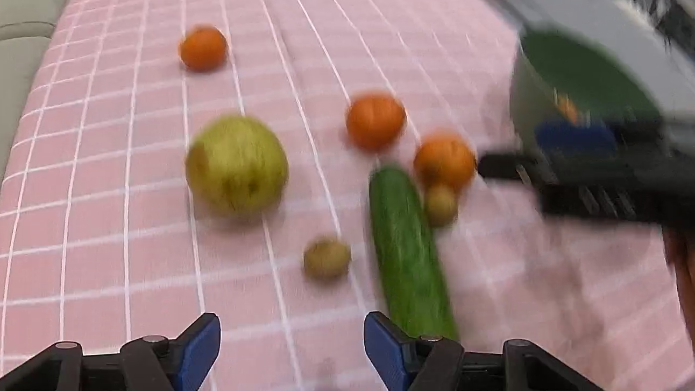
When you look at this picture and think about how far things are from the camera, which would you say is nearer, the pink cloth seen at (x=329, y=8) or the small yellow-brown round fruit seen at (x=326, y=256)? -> the small yellow-brown round fruit
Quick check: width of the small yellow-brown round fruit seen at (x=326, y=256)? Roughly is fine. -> 3 cm
